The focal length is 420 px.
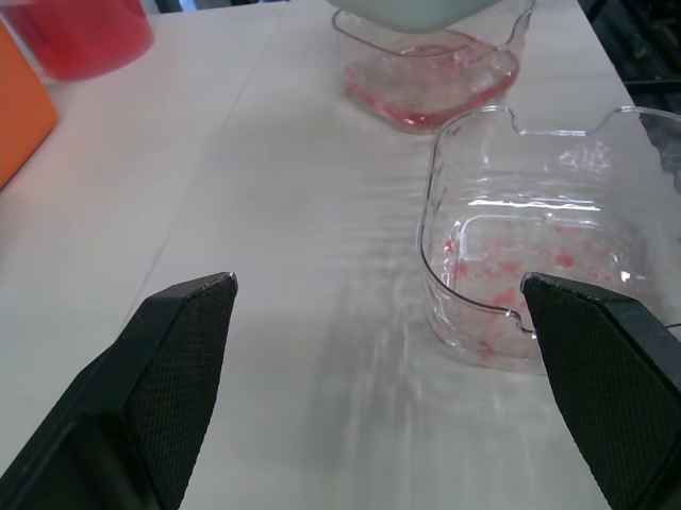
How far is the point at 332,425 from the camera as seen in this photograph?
223 mm

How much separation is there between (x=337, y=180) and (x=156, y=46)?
1.444 ft

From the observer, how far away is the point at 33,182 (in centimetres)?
42.1

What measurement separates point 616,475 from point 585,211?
0.271m

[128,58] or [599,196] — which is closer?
[599,196]

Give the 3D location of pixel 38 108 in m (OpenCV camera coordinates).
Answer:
(-0.340, -0.165, 0.465)

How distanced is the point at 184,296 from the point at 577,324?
2.90 inches

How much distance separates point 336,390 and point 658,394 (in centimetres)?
19.1

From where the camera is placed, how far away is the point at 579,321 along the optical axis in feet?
0.258

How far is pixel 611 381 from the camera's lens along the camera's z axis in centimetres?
6.9

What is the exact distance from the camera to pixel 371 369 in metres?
0.241

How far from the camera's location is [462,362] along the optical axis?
0.237 meters

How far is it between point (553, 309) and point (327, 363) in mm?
175

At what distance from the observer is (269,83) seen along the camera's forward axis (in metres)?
0.476

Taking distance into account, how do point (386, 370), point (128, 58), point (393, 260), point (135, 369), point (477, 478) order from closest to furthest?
1. point (135, 369)
2. point (477, 478)
3. point (386, 370)
4. point (393, 260)
5. point (128, 58)

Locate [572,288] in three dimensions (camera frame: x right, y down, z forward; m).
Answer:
(0.045, 0.006, 0.082)

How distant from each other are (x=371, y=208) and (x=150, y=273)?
0.174 meters

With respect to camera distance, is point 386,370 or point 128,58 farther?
point 128,58

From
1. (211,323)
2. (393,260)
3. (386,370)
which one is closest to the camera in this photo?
(211,323)

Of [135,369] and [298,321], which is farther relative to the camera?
[298,321]

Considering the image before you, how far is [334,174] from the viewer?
14.05 inches

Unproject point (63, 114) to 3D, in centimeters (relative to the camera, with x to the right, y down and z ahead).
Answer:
(-34.2, -17.4, 50.8)

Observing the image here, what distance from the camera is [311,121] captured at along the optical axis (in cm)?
41.3
